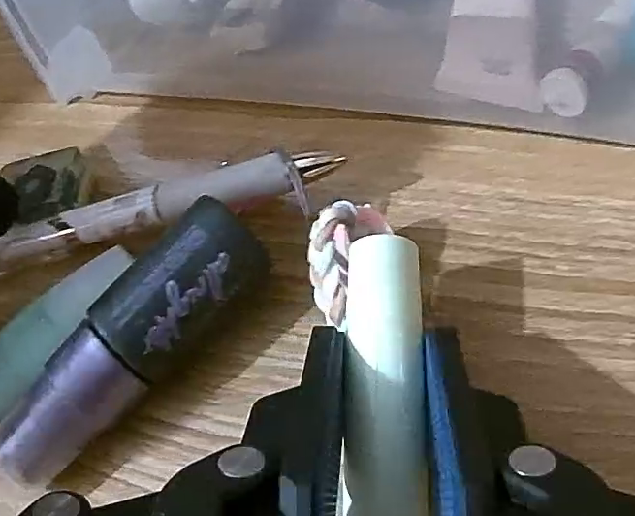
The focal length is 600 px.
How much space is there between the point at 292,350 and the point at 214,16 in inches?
4.02

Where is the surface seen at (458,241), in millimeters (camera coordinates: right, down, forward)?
(37, -4, 155)

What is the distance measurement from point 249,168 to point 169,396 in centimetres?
6.4

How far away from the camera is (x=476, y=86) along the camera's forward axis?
0.162m

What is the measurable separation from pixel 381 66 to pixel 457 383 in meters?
0.103

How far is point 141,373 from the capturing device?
134 mm

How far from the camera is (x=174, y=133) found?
0.207 meters

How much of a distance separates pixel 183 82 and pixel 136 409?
117 millimetres

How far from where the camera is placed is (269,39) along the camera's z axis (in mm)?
173

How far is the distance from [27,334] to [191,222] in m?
0.061

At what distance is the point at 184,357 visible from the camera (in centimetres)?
15.4

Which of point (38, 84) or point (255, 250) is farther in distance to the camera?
point (38, 84)

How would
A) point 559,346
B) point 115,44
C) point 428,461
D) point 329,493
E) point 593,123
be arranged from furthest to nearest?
point 115,44
point 593,123
point 559,346
point 428,461
point 329,493

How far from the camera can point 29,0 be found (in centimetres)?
18.8

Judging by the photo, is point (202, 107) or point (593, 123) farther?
point (202, 107)

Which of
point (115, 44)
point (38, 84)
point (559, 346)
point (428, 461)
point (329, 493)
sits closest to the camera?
point (329, 493)

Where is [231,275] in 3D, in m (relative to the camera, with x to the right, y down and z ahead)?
(-0.020, 0.004, 0.141)

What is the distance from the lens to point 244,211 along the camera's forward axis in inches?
7.02

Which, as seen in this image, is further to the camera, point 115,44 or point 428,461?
point 115,44

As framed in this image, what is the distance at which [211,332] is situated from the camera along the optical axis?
0.513 ft

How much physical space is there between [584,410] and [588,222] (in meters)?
0.053

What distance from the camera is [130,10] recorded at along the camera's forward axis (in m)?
0.179

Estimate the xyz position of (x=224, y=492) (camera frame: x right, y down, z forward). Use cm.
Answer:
(-1.3, 3.2, 7.6)
